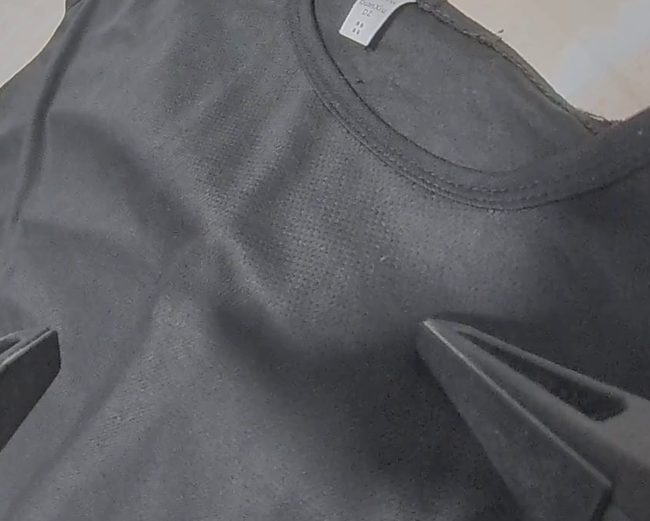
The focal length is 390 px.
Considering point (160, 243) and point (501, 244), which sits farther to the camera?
point (160, 243)

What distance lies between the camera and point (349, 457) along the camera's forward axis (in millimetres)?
114

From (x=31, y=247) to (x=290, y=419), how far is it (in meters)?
0.180

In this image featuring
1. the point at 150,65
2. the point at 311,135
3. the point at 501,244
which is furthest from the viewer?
the point at 150,65

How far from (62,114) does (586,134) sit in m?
0.270

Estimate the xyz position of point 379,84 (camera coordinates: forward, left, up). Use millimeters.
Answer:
(134, -22, 61)

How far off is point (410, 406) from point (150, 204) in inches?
4.97

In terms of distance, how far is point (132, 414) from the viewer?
14.7cm

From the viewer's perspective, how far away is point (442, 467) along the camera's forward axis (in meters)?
0.104

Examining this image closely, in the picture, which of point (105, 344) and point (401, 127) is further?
point (105, 344)

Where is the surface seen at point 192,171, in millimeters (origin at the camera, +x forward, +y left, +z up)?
(153, 54, 35)

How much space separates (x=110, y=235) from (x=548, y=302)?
0.171 meters

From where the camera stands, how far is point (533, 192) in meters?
0.111

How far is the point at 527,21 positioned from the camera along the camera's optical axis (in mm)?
120

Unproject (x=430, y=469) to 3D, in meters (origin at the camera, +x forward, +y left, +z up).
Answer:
(0.105, -0.029, -0.055)

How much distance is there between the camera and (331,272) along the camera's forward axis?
128 mm

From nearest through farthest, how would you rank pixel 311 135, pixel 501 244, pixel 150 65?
pixel 501 244, pixel 311 135, pixel 150 65

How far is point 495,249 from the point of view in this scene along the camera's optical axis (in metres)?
0.113

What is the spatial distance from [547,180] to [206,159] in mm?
122

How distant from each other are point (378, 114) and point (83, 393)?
169 mm

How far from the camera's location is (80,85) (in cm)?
20.2

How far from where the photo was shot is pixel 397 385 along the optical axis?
0.115m
